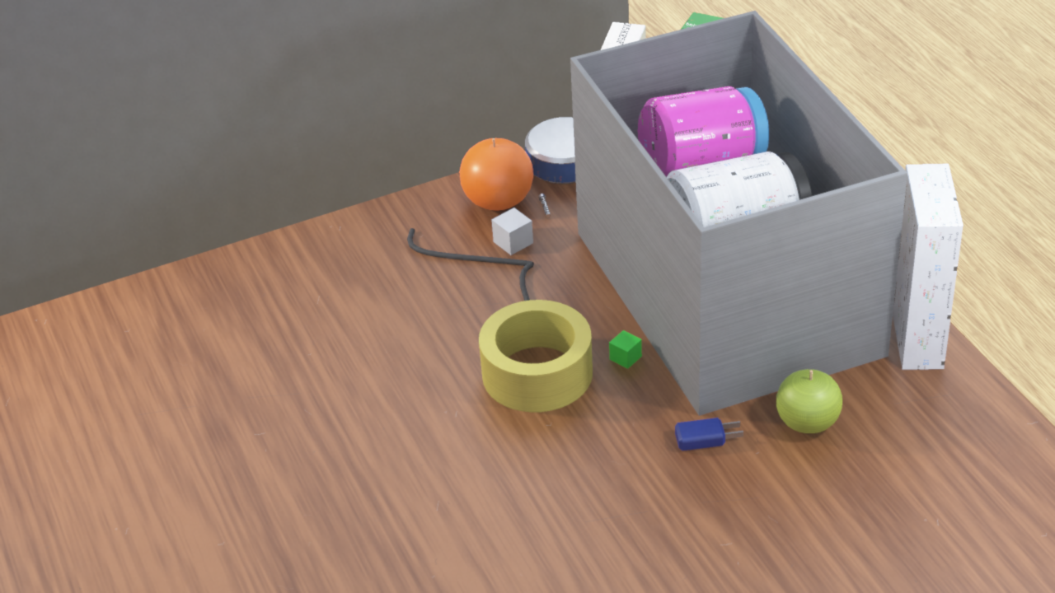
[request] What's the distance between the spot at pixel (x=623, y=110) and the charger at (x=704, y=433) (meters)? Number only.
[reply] 0.36
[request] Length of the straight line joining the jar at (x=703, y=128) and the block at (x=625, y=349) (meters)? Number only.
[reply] 0.22
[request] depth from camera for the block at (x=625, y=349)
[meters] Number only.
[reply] 1.72
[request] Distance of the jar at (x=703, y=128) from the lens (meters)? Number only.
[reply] 1.71
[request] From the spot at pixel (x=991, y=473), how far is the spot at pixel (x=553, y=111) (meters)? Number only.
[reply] 0.91
